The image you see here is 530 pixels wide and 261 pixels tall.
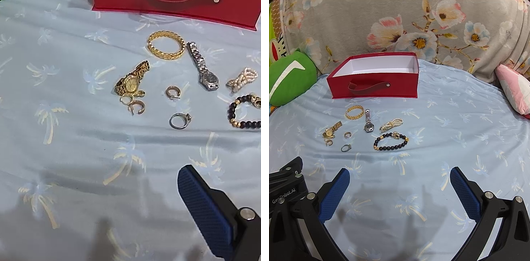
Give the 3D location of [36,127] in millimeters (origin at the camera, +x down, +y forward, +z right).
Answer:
(-2, 236, -106)

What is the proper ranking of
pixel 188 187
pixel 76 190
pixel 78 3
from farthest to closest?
pixel 78 3 → pixel 76 190 → pixel 188 187

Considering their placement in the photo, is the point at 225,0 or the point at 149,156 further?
the point at 225,0

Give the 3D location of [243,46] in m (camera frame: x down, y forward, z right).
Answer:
(-0.133, 0.325, 0.201)

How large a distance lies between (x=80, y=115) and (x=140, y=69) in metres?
0.098

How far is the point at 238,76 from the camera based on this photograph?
0.928ft

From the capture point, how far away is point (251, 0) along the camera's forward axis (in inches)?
11.78

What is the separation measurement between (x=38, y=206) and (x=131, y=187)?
0.296 feet

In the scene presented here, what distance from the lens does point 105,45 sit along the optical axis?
31.1 centimetres

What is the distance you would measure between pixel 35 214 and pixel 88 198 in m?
0.053

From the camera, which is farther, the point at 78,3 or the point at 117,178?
the point at 78,3

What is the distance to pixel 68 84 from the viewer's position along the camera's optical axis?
27.0cm

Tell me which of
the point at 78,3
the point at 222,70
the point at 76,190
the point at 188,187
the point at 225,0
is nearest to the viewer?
the point at 188,187

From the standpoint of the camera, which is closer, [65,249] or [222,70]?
[65,249]

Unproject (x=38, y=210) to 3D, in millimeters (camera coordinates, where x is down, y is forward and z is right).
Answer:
(79, 190, -84)

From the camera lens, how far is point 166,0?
33.5 cm

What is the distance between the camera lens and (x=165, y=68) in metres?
0.288

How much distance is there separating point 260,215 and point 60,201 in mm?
204

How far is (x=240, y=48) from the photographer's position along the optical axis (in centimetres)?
32.1

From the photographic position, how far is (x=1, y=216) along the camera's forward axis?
0.182m

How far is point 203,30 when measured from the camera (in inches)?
13.41

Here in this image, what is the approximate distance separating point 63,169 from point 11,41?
0.855ft

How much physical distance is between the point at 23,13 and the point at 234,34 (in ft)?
1.367
